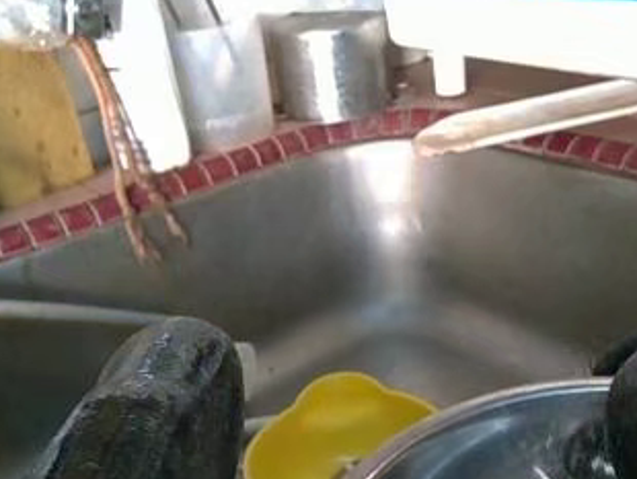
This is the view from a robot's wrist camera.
Query: need distance the spot at x=130, y=362 to the spot at x=633, y=101
[a] 24 cm
[b] 12 cm
[c] 92 cm
[d] 47 cm
Result: [d]
Query: What distance separates the spot at x=633, y=101 from the camera?
[a] 98 cm
[b] 192 cm
[c] 50 cm
Result: [c]
Query: Estimate depth: the spot at x=216, y=360.
[a] 17 cm
[b] 3 cm
[c] 5 cm
[d] 9 cm
Result: [d]
